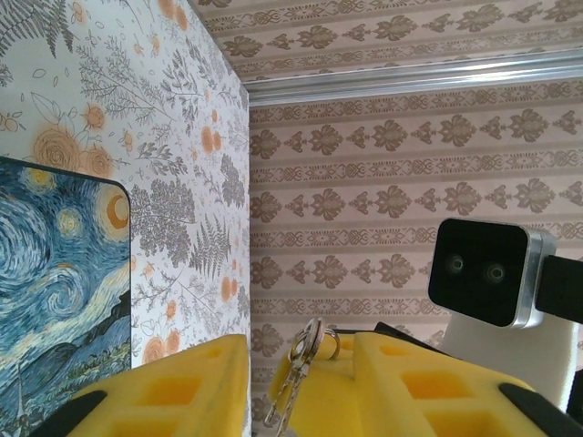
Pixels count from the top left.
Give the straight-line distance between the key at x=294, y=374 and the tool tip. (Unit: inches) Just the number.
0.3
